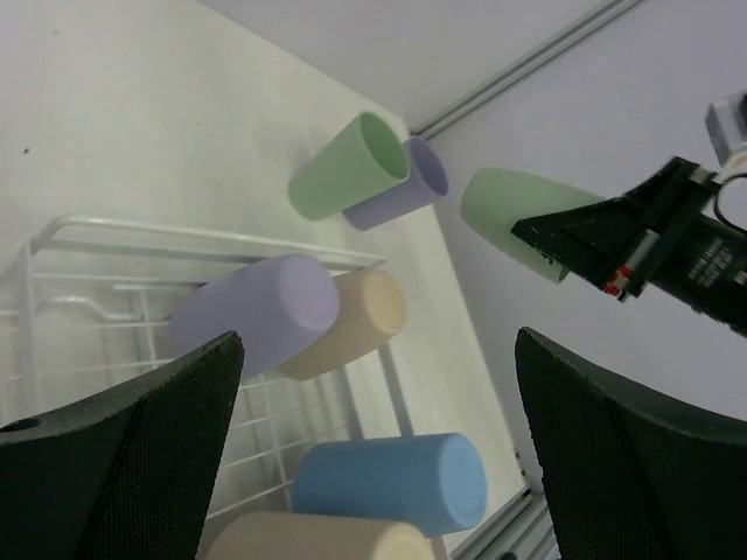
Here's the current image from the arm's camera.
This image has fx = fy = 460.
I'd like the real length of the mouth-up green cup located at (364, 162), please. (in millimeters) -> 143 millimeters.
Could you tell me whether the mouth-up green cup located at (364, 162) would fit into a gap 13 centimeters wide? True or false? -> true
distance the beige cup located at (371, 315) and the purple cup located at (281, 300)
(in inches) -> Close to 3.3 inches.
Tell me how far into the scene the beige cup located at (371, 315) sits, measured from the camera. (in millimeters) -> 329 millimeters, roughly.
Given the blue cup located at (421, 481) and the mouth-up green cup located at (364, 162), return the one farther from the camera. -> That would be the mouth-up green cup.
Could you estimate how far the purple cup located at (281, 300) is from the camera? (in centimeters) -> The depth is 26.5 centimeters.
